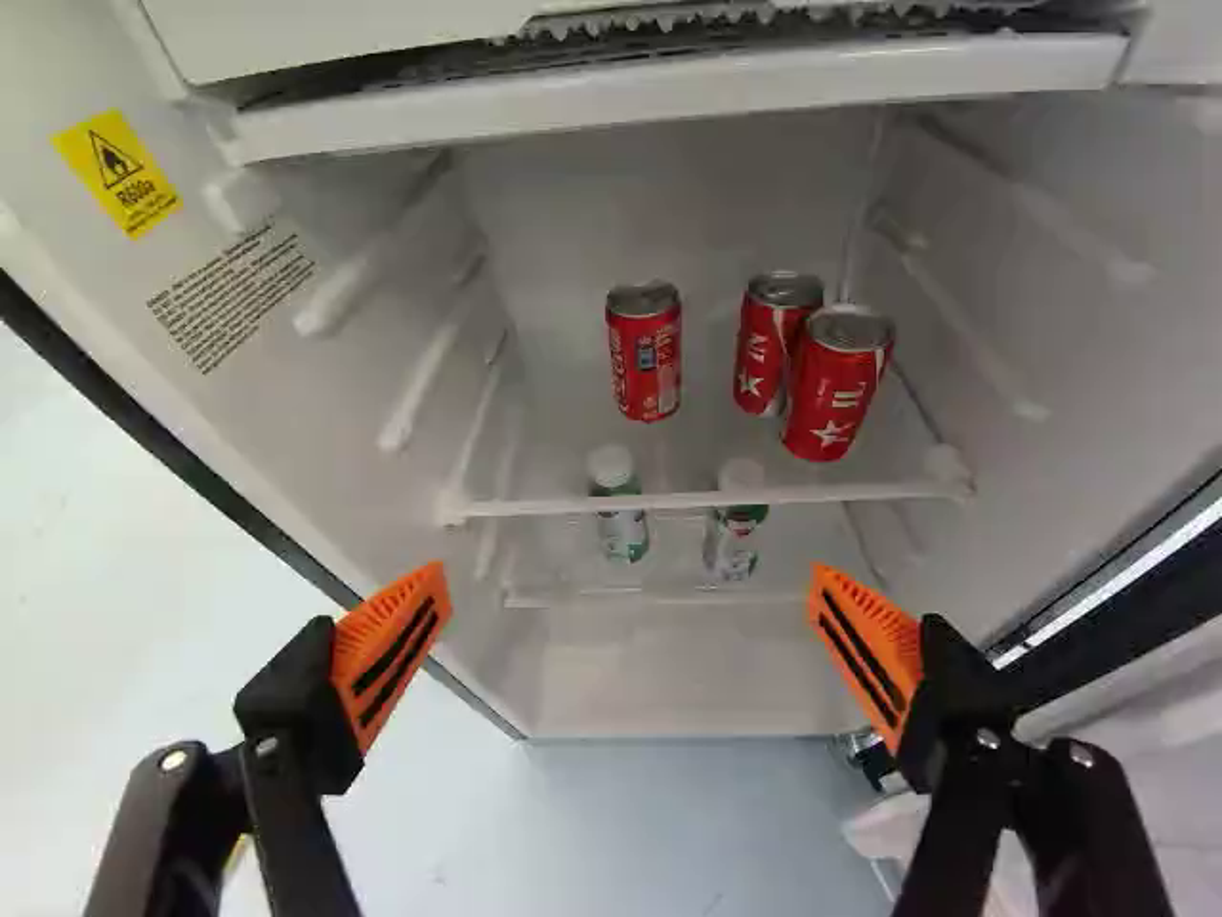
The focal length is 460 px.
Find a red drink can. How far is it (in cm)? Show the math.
Position in the image: (783, 297)
Opposite edges: (746, 410), (792, 272)
Size in the image = sqrt((792 - 746)^2 + (410 - 272)^2) = 145 px
Physical size ≈ 10.9 cm
Distance from the camera = focal length * physical size / size in the image = 460 * 10.9 / 145 = 34.6 cm
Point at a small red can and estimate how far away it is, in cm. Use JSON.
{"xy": [642, 314], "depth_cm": 32.5}
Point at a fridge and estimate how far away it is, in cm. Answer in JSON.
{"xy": [319, 239], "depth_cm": 23.5}
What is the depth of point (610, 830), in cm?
52.6
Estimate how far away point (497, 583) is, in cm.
46.5
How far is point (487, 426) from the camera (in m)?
0.439
